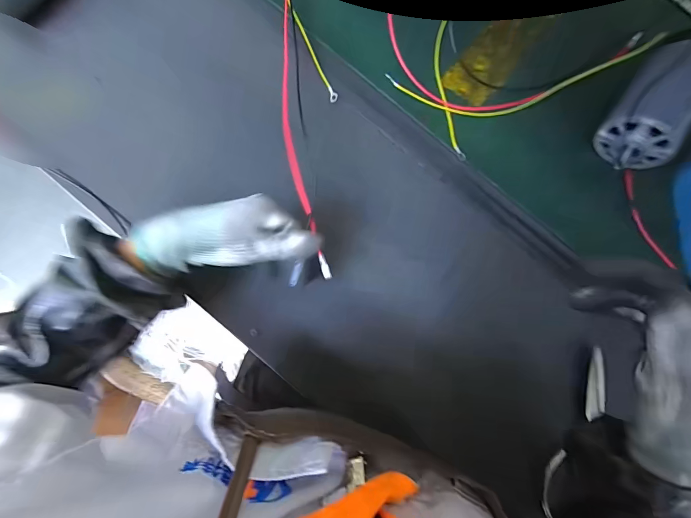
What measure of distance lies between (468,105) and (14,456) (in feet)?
1.729

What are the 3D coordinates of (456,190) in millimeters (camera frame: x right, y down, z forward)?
(134, -83, 397)

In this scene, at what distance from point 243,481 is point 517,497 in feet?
0.986

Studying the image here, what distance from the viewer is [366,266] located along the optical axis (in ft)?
1.269

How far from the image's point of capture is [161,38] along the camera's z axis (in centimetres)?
42.4

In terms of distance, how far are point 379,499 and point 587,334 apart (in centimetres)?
33.8

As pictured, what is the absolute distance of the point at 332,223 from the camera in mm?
394

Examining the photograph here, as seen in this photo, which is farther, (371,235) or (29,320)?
(371,235)

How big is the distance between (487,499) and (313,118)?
402 mm

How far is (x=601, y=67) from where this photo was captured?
0.401m

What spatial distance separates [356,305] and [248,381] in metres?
0.177

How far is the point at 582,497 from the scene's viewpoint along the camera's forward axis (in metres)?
0.290

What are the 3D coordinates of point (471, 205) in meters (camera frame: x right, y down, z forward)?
(0.151, -0.064, 0.394)

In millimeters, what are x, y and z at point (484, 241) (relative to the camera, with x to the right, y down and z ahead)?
(164, -21, 388)

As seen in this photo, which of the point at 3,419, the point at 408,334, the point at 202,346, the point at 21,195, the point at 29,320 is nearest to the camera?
the point at 3,419

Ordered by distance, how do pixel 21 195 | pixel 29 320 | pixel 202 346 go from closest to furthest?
pixel 29 320 < pixel 202 346 < pixel 21 195

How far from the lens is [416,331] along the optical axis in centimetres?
38.4

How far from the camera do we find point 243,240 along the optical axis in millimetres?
272

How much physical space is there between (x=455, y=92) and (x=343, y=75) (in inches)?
5.90

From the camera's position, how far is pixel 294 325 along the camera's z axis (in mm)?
375

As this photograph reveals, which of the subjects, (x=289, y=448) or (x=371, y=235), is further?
(x=371, y=235)

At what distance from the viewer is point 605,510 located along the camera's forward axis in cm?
26.3

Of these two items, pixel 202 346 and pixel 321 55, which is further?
pixel 202 346
